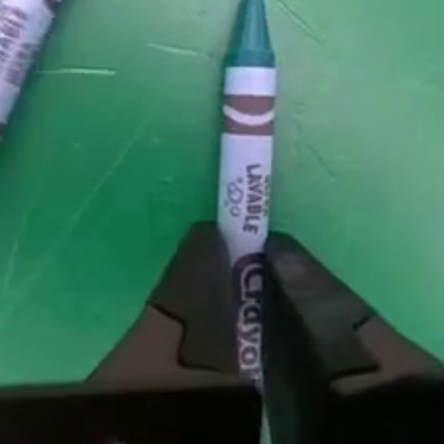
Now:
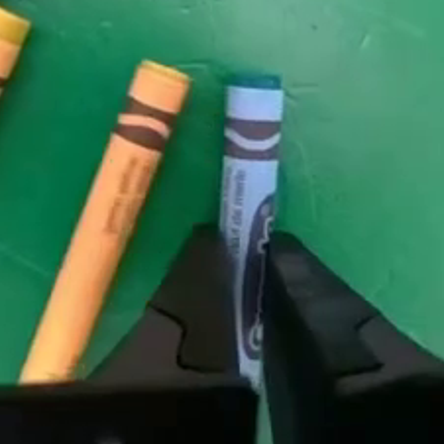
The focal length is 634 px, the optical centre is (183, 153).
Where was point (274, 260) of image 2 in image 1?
on the gripper
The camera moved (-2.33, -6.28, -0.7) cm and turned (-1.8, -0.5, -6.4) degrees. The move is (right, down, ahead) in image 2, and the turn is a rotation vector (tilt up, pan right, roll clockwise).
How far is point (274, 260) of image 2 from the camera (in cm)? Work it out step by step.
Match in image 1: it moves with the camera, so can't triangulate
Depth ~ 9.2 cm
